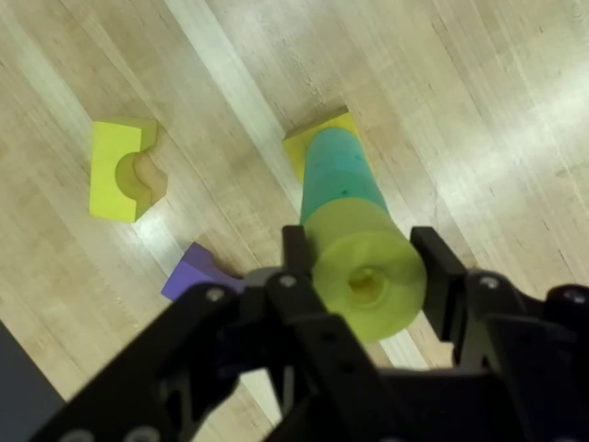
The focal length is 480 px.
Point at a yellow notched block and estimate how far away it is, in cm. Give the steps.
Location: (107, 181)
Edges: (118, 221), (125, 118)
Apparent size = sqrt((125 - 118)^2 + (221 - 118)^2) = 103 px
Real size ≈ 7.9 cm
Depth = focal length * real size / apparent size = 480 * 7.9 / 103 = 36.8 cm
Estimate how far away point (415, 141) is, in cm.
36.7
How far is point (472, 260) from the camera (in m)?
0.390
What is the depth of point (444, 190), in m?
0.375
